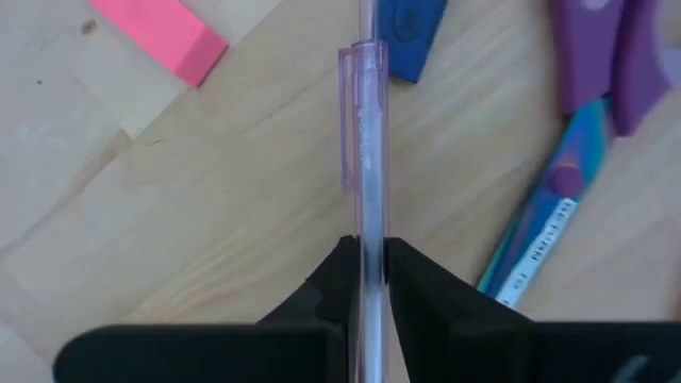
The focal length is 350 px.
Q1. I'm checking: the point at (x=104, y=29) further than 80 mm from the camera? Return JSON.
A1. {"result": true}

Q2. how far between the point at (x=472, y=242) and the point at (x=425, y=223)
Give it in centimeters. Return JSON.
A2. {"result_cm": 1.9}

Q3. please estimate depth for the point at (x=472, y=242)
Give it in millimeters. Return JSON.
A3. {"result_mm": 124}

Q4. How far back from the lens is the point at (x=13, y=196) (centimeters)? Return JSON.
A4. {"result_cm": 12.8}

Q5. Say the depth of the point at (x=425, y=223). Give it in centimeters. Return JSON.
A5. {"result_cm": 12.4}

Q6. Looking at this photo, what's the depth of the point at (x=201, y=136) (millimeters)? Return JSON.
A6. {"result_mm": 121}

